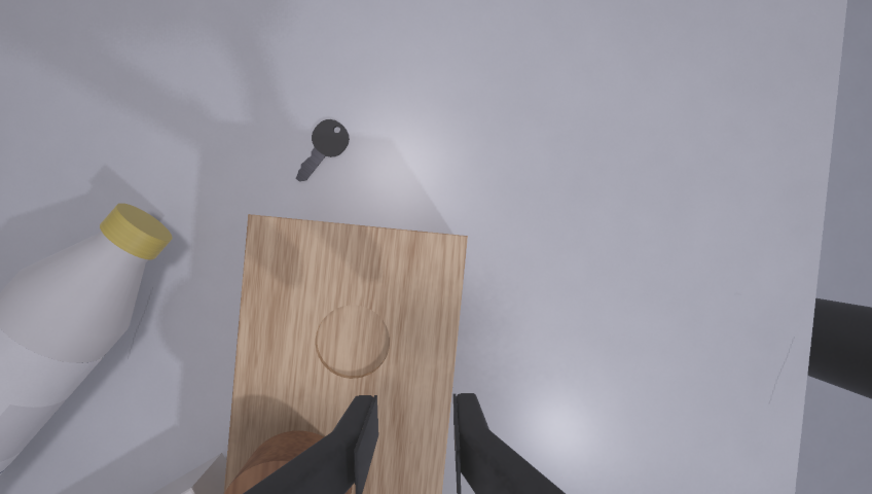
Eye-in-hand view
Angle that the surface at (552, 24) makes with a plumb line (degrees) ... 90 deg
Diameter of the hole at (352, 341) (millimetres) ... 32 millimetres
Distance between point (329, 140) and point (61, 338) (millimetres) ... 164 millimetres
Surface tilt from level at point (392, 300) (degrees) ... 0 deg
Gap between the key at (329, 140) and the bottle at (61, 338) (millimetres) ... 72 millimetres
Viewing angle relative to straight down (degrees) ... 3 deg
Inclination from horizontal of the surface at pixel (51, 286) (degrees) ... 24 deg
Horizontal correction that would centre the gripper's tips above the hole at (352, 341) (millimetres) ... 29 millimetres
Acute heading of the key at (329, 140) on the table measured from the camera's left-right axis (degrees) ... 52 deg
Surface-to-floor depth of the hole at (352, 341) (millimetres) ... 4 millimetres
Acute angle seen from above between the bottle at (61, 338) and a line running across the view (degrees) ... 49 deg
